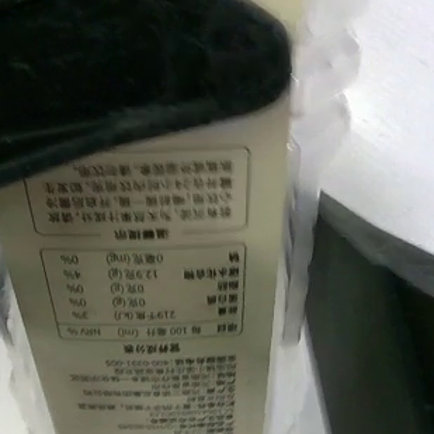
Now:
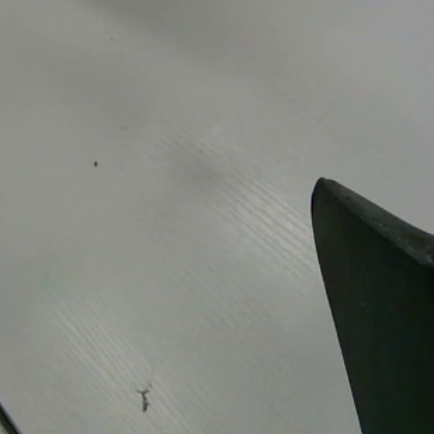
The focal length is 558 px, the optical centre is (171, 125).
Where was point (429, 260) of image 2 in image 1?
on the gripper
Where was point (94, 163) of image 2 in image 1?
hidden
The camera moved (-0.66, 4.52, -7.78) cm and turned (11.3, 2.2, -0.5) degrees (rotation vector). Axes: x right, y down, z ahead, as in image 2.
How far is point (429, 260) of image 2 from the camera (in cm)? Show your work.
Match in image 1: it moves with the camera, so can't triangulate
Estimated depth ≈ 8.9 cm
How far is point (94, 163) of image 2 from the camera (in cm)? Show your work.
Match in image 1: hidden, so can't triangulate
Estimated depth ≈ 40.6 cm
